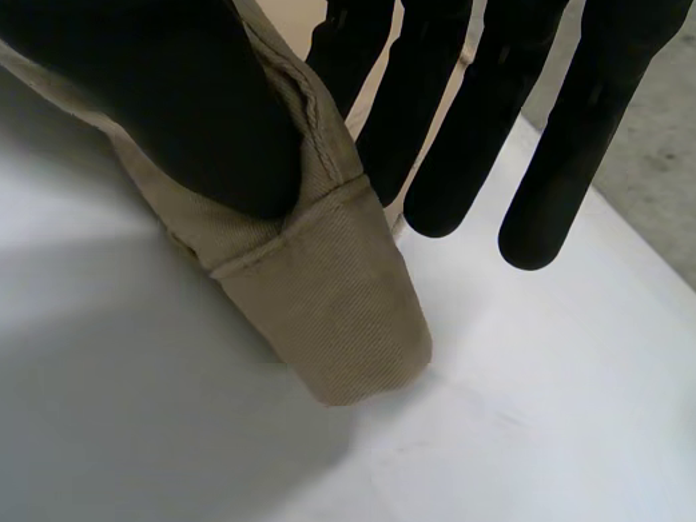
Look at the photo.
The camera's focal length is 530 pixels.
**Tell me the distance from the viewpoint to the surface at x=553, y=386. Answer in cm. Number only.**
20.5

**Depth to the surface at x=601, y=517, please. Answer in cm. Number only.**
17.2

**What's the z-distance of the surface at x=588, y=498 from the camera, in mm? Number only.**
174

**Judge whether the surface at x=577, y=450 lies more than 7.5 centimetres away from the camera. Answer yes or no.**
Yes

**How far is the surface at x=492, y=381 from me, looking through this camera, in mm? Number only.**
187

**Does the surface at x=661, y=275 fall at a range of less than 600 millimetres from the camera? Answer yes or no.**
Yes

